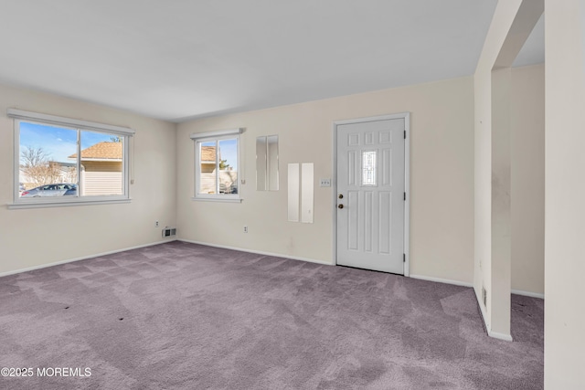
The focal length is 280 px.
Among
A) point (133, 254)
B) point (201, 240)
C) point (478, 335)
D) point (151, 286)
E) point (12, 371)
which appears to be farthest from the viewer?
point (201, 240)

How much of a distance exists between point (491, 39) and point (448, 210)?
6.12 feet

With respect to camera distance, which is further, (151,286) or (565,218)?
(151,286)

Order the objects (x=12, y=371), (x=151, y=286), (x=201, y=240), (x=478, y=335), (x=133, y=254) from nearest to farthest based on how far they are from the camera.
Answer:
1. (x=12, y=371)
2. (x=478, y=335)
3. (x=151, y=286)
4. (x=133, y=254)
5. (x=201, y=240)

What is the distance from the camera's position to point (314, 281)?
3.50 m

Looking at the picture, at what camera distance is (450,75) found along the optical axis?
3270mm

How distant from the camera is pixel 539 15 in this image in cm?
151

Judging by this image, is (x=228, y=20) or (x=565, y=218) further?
(x=228, y=20)

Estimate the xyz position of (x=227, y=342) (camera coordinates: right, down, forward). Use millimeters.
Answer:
(-497, 1119, 2154)

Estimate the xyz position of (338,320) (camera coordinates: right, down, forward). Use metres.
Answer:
(0.41, 1.11, 2.51)

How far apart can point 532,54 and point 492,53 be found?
1.05 metres

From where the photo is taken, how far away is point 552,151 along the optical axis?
1041 millimetres

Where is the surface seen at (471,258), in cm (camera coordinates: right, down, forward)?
(208, 73, 329)

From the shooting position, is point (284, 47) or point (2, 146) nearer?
point (284, 47)

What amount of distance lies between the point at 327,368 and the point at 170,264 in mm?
3156

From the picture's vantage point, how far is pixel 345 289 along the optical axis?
326 cm

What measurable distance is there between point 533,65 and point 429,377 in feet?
10.9

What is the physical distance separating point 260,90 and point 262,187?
1641 mm

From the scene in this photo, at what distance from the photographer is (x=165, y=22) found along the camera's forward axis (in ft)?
7.26

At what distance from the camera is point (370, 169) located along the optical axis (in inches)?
153

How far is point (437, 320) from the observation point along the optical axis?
2508 millimetres

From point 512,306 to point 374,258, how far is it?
5.03 feet

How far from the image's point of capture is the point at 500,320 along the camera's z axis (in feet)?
7.23
